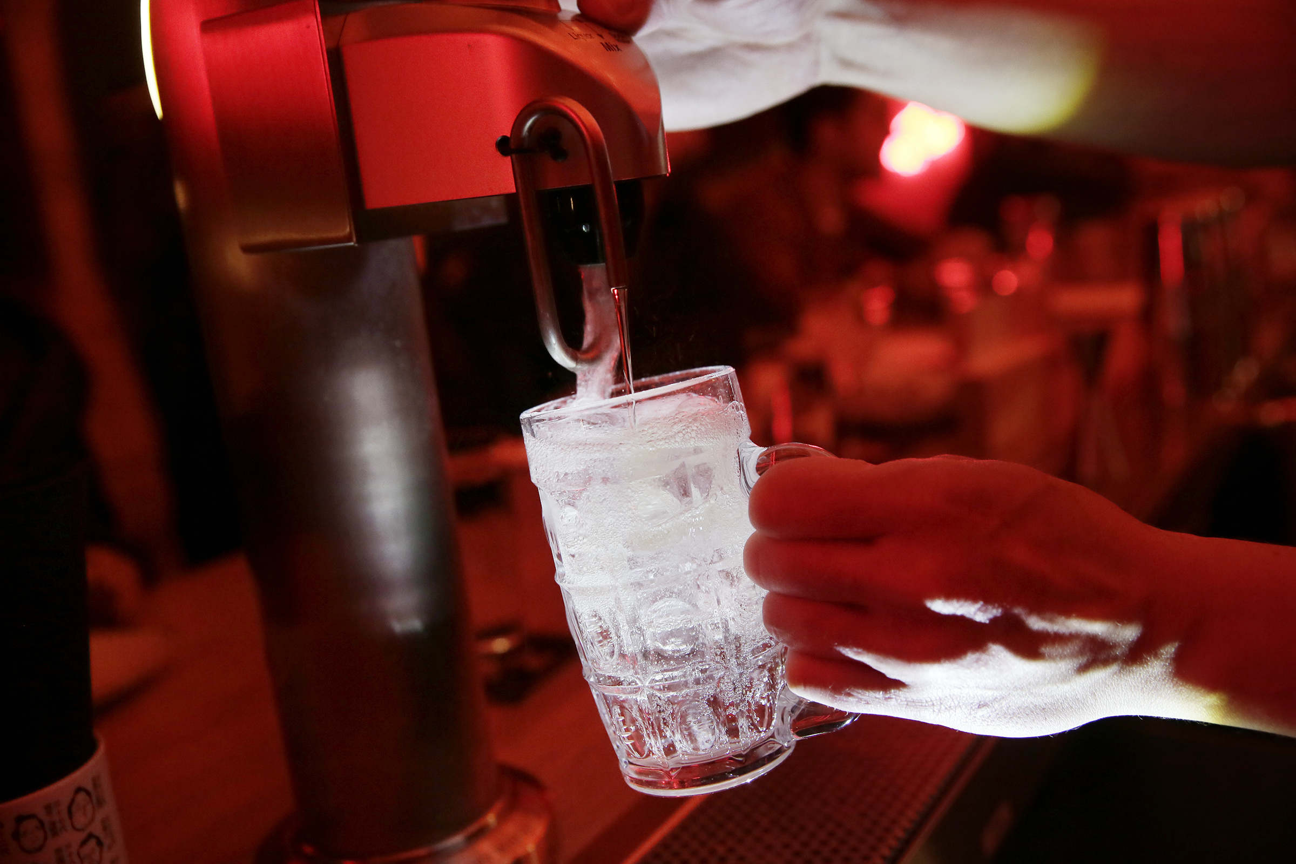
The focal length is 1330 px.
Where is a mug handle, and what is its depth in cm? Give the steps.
Location: (752, 472)
Edges: (770, 449), (819, 733)
Apparent size = √((819 - 770)² + (733 - 449)²) = 288 px
Physical size ≈ 10.7 cm
Depth = focal length · physical size / apparent size = 1330 · 10.7 / 288 = 49.4 cm
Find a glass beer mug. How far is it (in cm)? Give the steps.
Location: (669, 580)
Edges: (622, 386), (716, 790)
Apparent size = √((716 - 622)² + (790 - 386)²) = 415 px
Physical size ≈ 14.8 cm
Depth = focal length · physical size / apparent size = 1330 · 14.8 / 415 = 47.4 cm
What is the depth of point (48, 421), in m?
0.529
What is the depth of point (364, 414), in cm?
51.2
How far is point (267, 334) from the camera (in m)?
0.497
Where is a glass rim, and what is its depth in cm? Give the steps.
Location: (627, 397)
Edges: (519, 417), (731, 368)
Apparent size = √((731 - 519)² + (417 - 368)²) = 218 px
Physical size ≈ 7.8 cm
Depth = focal length · physical size / apparent size = 1330 · 7.8 / 218 = 47.6 cm
